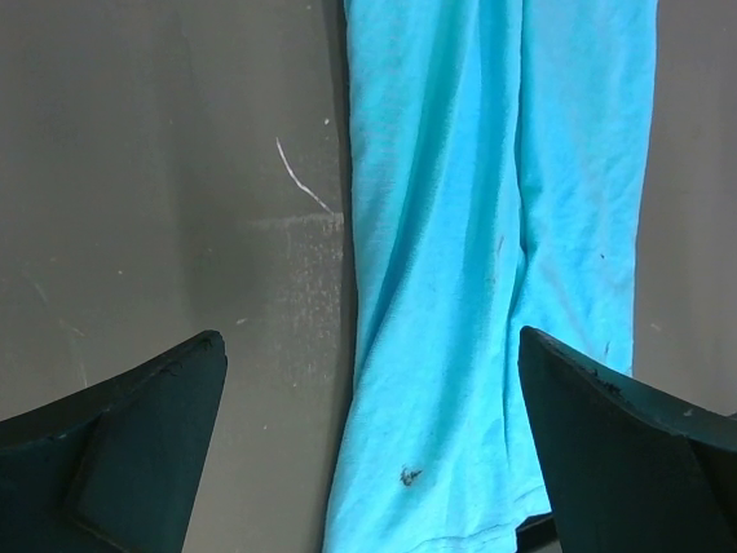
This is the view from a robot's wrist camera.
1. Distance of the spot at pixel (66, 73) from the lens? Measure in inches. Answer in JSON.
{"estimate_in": 6.7}
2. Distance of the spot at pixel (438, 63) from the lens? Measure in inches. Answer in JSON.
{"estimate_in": 8.6}
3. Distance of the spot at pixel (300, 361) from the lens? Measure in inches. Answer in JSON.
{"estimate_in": 9.0}
